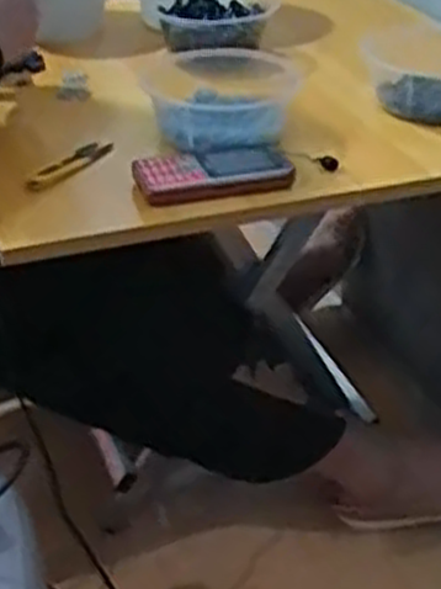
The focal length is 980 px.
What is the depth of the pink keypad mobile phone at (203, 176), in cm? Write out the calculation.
Edge pixels: (135, 184), (290, 162)
Physical size across the view ≈ 12.9 cm
Size in pixels = sqrt((290 - 135)^2 + (184 - 162)^2) = 157 px
Depth = focal length * physical size / size in pixels = 980 * 12.9 / 157 = 80.5 cm
